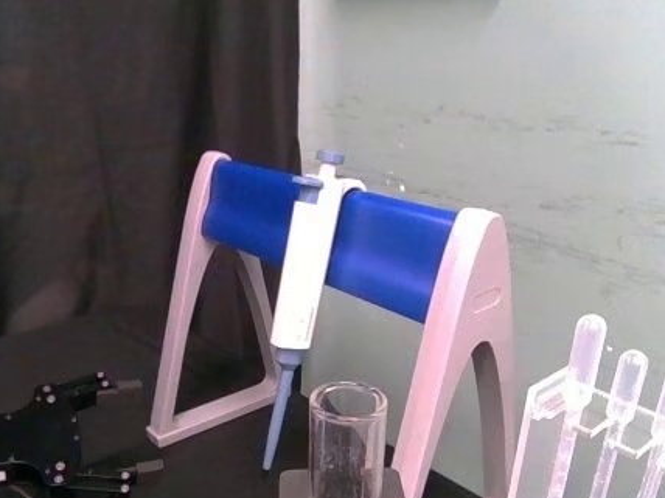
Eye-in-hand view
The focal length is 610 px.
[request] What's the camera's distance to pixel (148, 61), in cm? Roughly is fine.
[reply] 82 cm
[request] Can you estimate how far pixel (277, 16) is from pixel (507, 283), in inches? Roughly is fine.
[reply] 25 in
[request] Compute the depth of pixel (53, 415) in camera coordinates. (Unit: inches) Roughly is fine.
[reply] 16 in
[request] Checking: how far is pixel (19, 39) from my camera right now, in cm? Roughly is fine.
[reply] 72 cm
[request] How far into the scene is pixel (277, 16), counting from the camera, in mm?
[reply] 887 mm
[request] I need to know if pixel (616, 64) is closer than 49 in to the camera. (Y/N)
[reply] Y
